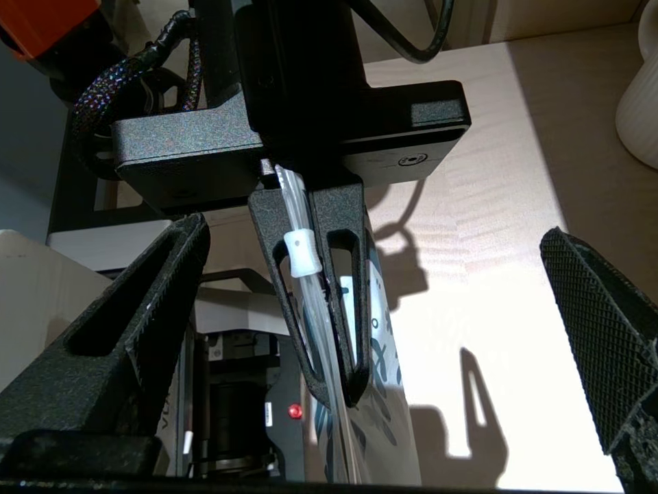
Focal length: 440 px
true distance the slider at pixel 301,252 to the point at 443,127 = 0.059 m
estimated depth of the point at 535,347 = 0.293 m
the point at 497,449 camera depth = 0.273 m
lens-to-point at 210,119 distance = 0.130 m
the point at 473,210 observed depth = 0.338 m
